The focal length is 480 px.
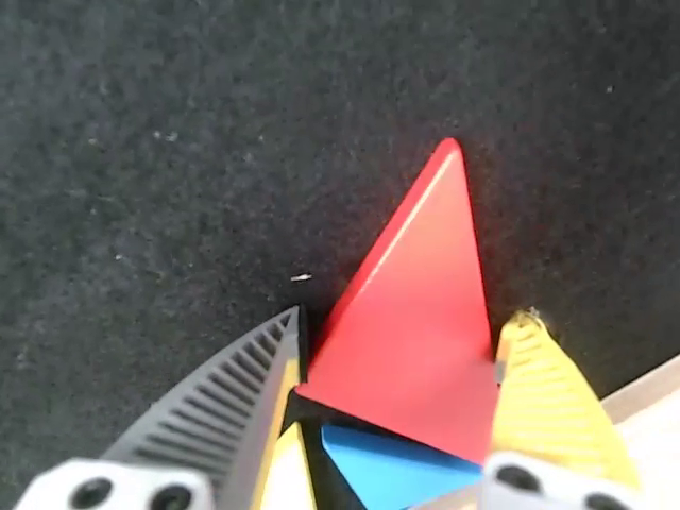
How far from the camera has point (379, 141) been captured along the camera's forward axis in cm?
9.6

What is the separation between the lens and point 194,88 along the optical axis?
0.09 meters

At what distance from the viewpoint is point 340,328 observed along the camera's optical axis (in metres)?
0.11

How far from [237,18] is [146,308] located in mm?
65

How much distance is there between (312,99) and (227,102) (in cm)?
1.6

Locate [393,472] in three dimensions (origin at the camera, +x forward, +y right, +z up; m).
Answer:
(0.130, 0.017, -0.060)

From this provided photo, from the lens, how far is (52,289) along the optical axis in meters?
0.11

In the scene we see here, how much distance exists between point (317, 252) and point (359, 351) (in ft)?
0.08

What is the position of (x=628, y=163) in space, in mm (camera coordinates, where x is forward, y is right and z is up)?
(100, 62, 18)

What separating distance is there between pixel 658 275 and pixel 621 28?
0.06 metres

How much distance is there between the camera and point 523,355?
10.2 cm

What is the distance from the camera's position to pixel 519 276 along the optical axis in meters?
0.11

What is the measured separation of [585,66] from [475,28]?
23mm

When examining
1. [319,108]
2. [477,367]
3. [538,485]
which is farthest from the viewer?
[477,367]

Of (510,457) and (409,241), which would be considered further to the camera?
(409,241)

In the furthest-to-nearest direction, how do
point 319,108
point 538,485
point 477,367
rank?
point 477,367
point 319,108
point 538,485

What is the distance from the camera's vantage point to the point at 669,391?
0.13 metres

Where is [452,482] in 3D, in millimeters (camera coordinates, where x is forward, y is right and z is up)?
(132, 34, -64)

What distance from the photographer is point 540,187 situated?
0.333 ft

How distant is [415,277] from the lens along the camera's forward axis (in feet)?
0.34

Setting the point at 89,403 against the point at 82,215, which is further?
the point at 89,403

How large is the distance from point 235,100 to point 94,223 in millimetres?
40
